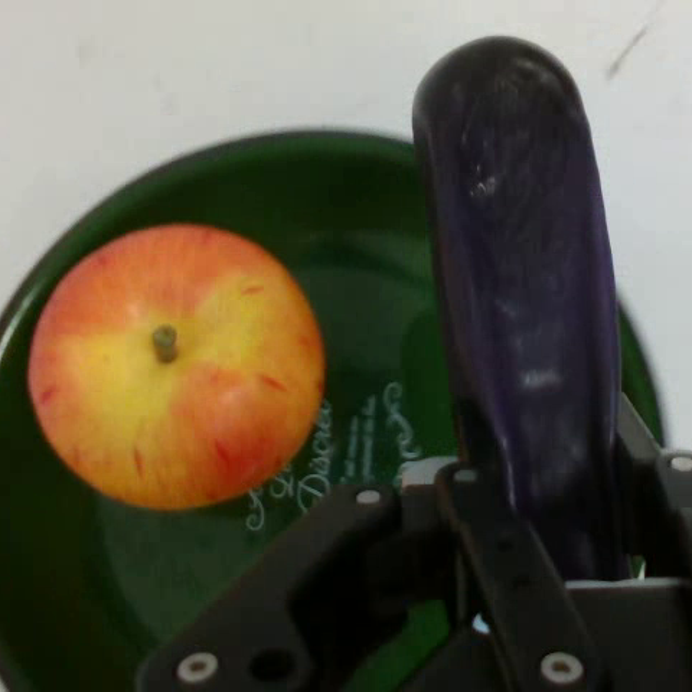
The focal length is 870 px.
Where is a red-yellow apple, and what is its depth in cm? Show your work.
Pixel: (176, 366)
Edges: (31, 403), (320, 331)
Apparent span = √((320 − 31)² + (403 − 331)²) = 298 px
Real span ≈ 8.1 cm
Distance from the camera = focal length × real span / apparent span = 870 × 8.1 / 298 = 23.6 cm
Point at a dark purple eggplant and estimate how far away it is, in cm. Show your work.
Pixel: (526, 289)
Edges: (443, 324), (615, 298)
Apparent span = √((615 − 443)² + (324 − 298)²) = 174 px
Real span ≈ 3.6 cm
Distance from the camera = focal length × real span / apparent span = 870 × 3.6 / 174 = 18.0 cm
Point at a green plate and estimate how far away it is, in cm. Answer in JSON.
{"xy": [375, 188], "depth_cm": 29.8}
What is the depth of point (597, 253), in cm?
17.8
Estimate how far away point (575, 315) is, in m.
0.17
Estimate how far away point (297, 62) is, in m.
0.33
